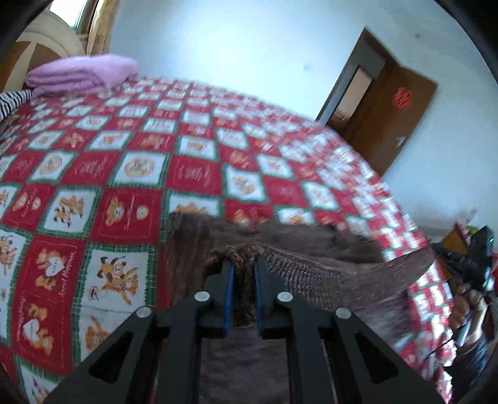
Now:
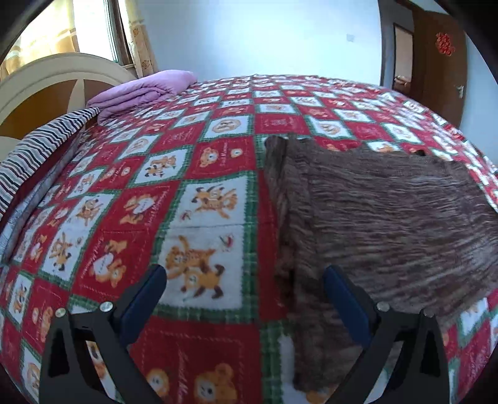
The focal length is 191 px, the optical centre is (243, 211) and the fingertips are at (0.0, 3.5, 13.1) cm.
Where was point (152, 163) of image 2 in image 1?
[60, 202]
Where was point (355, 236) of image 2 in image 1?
[246, 336]
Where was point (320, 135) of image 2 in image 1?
[230, 198]
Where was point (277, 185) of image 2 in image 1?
[174, 276]
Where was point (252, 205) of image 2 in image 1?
[151, 292]
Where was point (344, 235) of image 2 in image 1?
[236, 335]
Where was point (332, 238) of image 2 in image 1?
[223, 338]
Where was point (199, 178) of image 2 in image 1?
[103, 243]
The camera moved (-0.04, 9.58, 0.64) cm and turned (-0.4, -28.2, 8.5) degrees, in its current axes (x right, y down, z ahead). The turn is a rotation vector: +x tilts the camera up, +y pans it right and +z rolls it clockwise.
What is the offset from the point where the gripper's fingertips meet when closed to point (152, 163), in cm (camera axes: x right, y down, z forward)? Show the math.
Same point in image 1: (60, 202)
Lens distortion: too large to triangulate
Depth ≈ 27.9 cm
Right of the camera ≈ -14.9 cm
Down from the camera ≈ -7.8 cm
From the fingertips = (right, down, depth) - fingertips = (-14.9, -7.8, 27.9) - (0.0, 3.5, 13.1) = (-14.9, -11.3, 14.8) cm
Between the fingers? no
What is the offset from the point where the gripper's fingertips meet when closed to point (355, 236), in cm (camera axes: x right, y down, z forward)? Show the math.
Same point in image 1: (246, 336)
Lens distortion: too large to triangulate
Depth ≈ 13.7 cm
Right of the camera ≈ 9.3 cm
Down from the camera ≈ 2.1 cm
From the fingertips = (right, down, depth) - fingertips = (9.3, 2.1, 13.7) - (0.0, 3.5, 13.1) = (9.3, -1.4, 0.6) cm
Between the fingers? no
